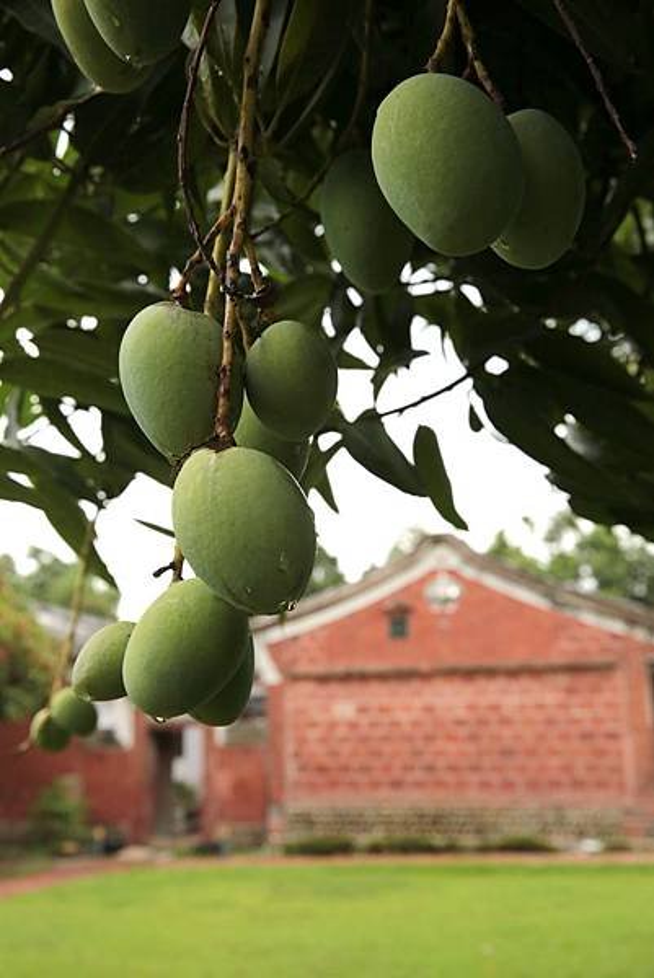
Prompt: Give the depth of the spot at pixel x=348, y=442 relative to the camera. I need it in m. No need to be exact.
Response: 1.4 m.

Prompt: How far away does the thin twig at pixel x=75, y=605 sit from the point where this was shot? I need it in m. No need to be exact.
Response: 1.4 m.

Prompt: I want to know how far the green leaf at pixel x=434, y=475 is from the camera. I need it in m. No need to be exact.
Response: 1.5 m.

Prompt: At what distance from the camera does the spot at pixel x=561, y=52 appear? I need it in m. No need to be exact.
Response: 1.4 m.

